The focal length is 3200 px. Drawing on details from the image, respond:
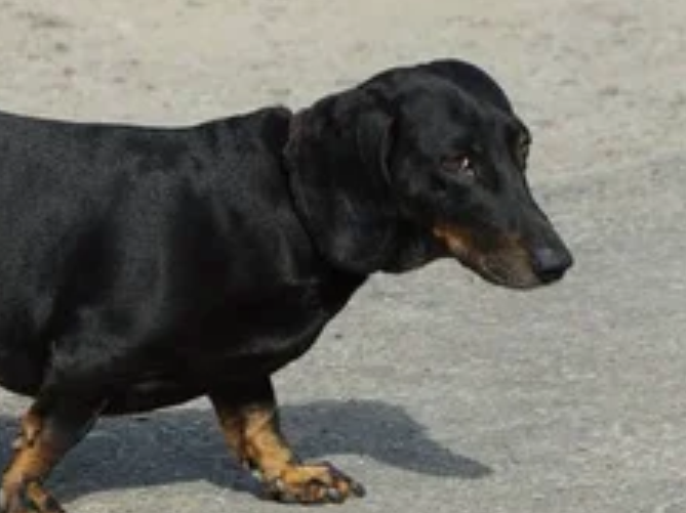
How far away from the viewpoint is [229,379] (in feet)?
21.2

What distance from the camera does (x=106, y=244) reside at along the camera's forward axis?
635 centimetres

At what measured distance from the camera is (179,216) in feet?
20.8

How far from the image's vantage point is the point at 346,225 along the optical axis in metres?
6.25

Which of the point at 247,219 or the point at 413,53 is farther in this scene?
the point at 413,53

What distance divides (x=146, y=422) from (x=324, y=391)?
419 mm

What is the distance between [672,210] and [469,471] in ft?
6.35

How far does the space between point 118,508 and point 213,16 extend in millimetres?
3627

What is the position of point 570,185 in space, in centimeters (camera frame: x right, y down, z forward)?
(62, -19, 881)

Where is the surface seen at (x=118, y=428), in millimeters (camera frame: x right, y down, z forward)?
(-511, 393, 7290)

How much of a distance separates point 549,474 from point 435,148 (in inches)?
37.3

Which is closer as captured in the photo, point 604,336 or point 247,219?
point 247,219

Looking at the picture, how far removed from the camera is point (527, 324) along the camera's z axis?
7.78 m

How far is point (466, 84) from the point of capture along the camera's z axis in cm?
631

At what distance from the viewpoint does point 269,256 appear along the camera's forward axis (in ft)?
20.8

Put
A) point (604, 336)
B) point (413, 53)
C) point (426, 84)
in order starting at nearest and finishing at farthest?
point (426, 84) < point (604, 336) < point (413, 53)

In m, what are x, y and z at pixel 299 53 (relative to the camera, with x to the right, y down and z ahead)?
(-0.13, -0.62, 9.80)

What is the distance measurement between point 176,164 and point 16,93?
3.02 metres

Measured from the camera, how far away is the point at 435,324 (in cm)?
781

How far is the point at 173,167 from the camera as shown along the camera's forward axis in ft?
21.0

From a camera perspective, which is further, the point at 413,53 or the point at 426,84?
the point at 413,53

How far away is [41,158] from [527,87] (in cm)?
335

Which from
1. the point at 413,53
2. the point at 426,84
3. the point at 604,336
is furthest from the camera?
the point at 413,53
